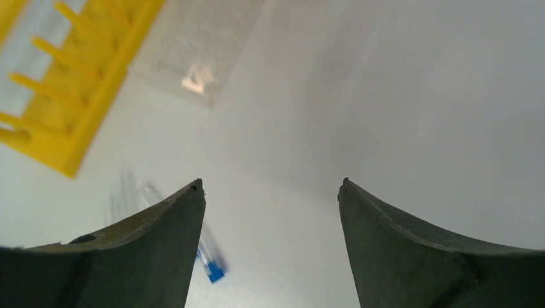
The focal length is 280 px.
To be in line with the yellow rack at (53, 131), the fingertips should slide 20.9cm to the left.
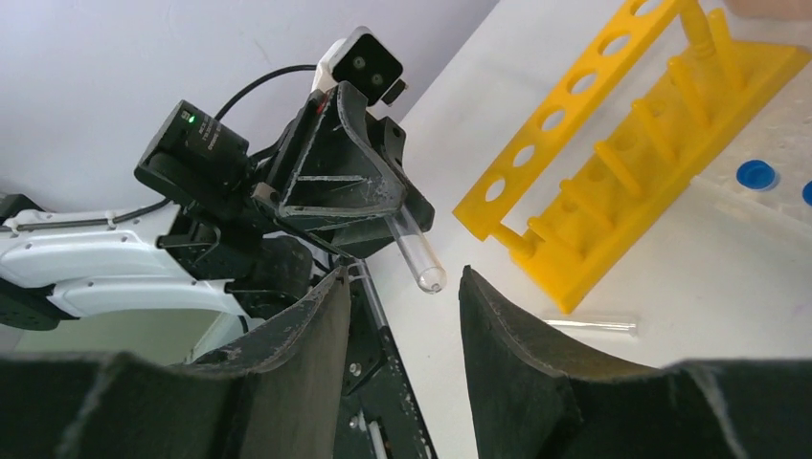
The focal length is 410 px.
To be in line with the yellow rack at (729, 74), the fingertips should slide 21.6cm to the right.
